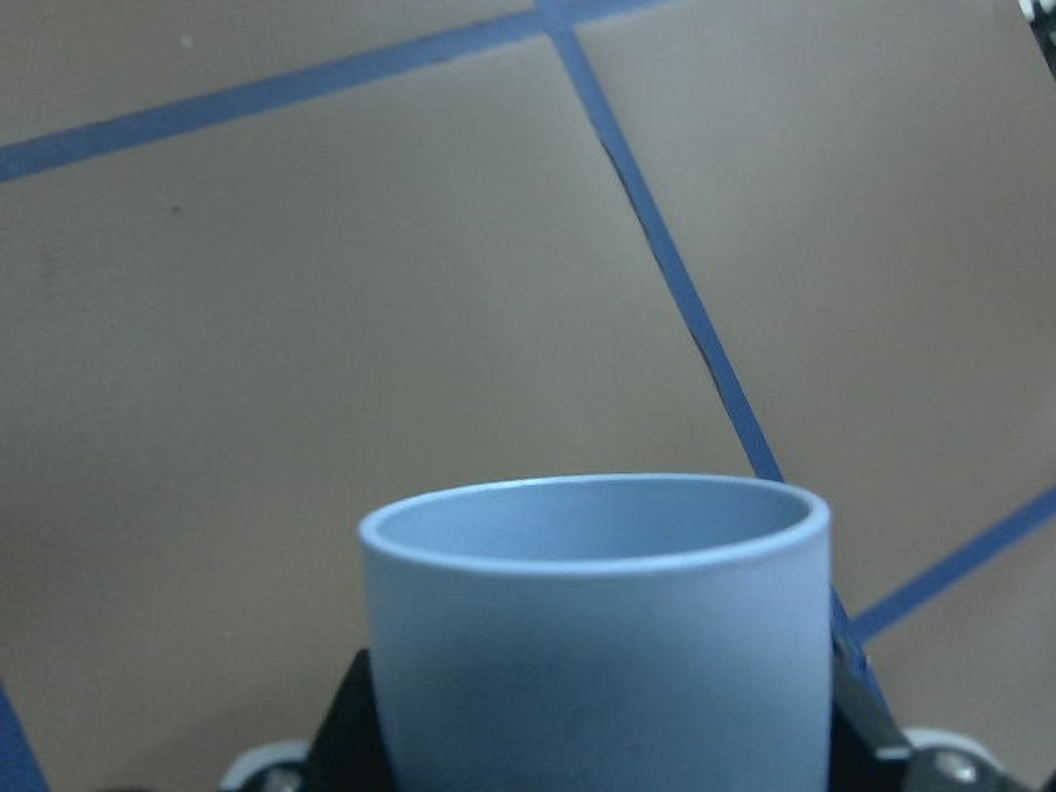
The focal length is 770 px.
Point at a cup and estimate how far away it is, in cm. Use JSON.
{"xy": [584, 634], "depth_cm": 10.1}
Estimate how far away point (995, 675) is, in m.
0.30
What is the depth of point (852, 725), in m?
0.12
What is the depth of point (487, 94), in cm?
26.0
